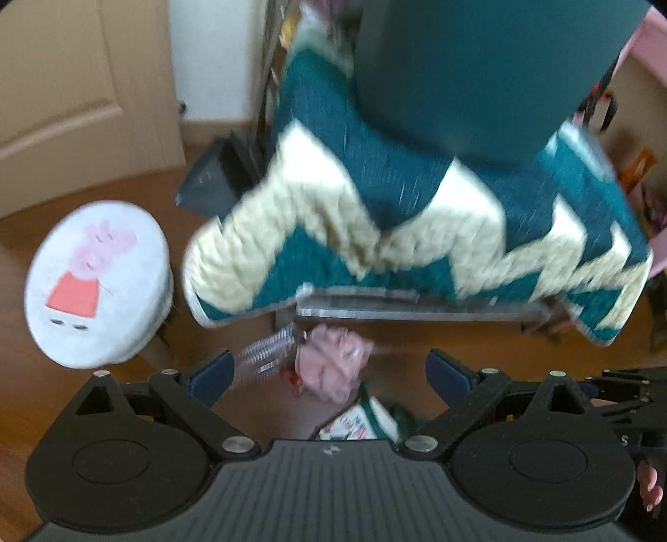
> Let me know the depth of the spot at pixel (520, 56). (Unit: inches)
6.1
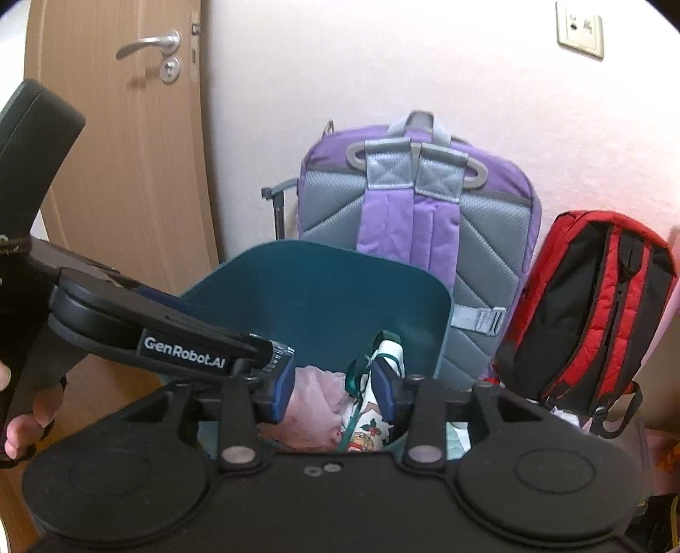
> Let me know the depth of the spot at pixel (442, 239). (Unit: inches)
12.6
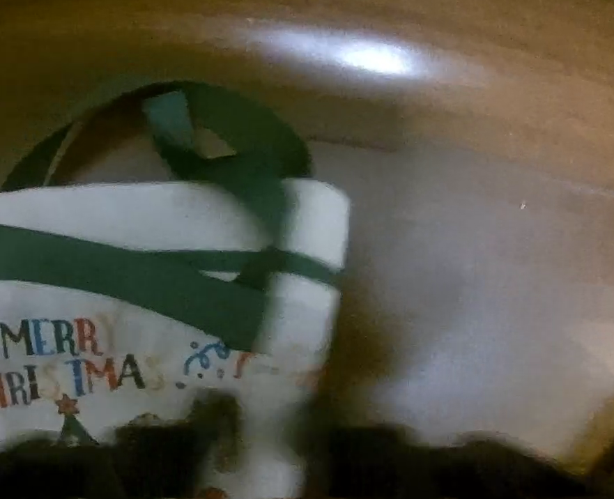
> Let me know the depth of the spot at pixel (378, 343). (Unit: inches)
6.9
